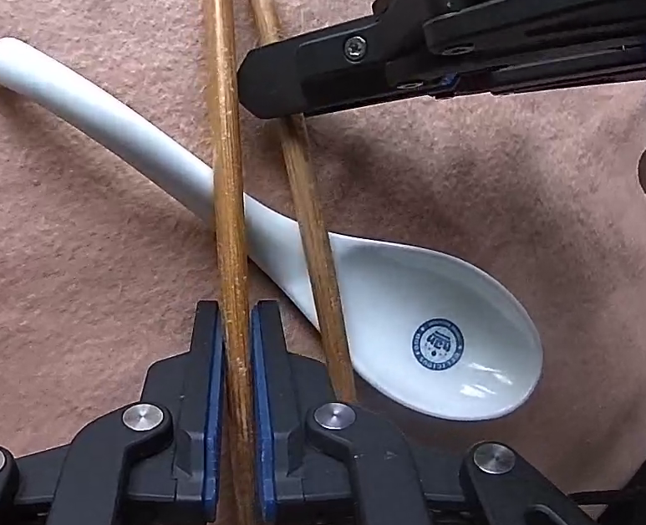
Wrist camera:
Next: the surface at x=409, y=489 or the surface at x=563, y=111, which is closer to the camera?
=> The surface at x=409, y=489.
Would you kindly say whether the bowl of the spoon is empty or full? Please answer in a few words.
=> It is empty
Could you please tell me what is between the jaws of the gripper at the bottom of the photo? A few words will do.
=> A thin wooden stick, like a chopstick
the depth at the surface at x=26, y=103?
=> 11.2 centimetres.
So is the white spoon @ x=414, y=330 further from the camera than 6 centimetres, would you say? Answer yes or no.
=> Yes.
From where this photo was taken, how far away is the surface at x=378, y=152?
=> 15.4 centimetres.
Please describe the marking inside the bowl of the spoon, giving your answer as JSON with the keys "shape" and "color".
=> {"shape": "round", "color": "blue"}
